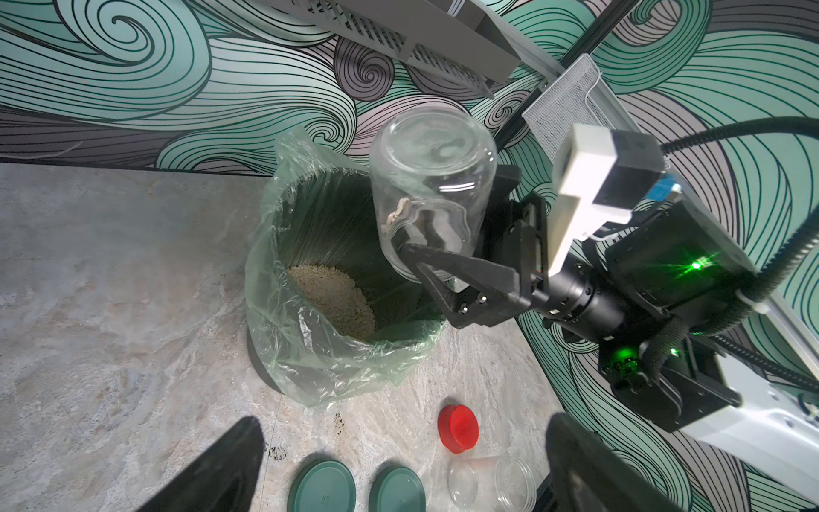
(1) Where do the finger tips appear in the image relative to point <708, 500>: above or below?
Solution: above
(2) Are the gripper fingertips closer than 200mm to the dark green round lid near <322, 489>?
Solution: nope
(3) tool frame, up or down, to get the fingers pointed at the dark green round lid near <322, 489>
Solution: down
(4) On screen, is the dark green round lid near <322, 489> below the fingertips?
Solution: yep
